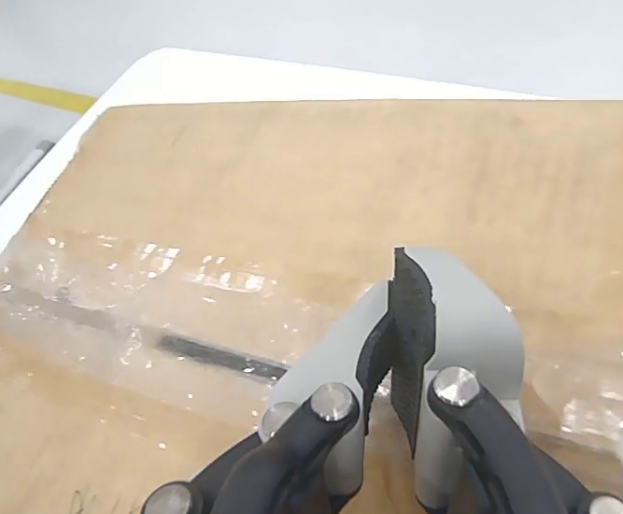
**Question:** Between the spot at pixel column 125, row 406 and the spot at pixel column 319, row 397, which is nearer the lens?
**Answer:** The spot at pixel column 319, row 397

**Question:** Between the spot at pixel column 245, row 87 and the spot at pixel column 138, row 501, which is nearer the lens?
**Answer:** The spot at pixel column 138, row 501

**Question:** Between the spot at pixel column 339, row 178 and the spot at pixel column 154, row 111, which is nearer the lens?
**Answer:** The spot at pixel column 339, row 178

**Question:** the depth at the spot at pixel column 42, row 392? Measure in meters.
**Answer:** 0.189m

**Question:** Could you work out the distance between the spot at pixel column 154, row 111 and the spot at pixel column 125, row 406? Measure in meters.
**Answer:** 0.163m

